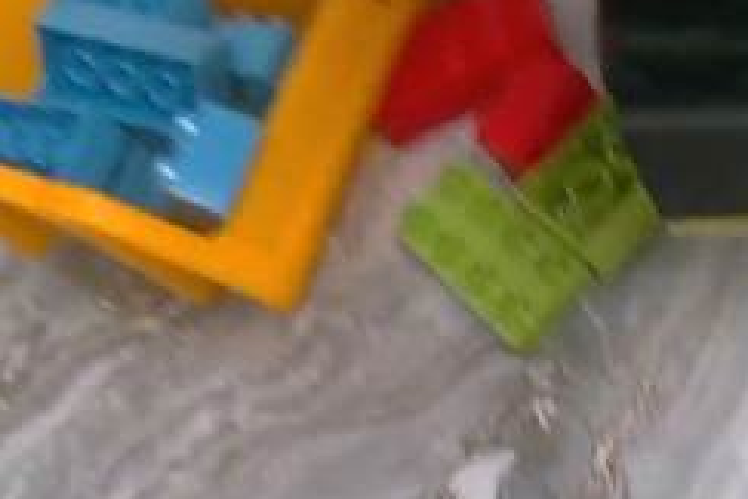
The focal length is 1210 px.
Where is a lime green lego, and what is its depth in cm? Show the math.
Pixel: (500, 257)
Endpoints: (458, 293), (531, 214)
Size in the image = sqrt((531 - 458)**2 + (293 - 214)**2) = 108 px
True size ~ 3.2 cm
Depth = focal length * true size / size in the image = 1210 * 3.2 / 108 = 35.9 cm
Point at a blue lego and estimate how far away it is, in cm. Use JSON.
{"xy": [69, 146], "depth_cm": 40.1}
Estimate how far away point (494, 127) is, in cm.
35.1
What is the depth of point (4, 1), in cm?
44.2
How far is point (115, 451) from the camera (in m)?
0.404
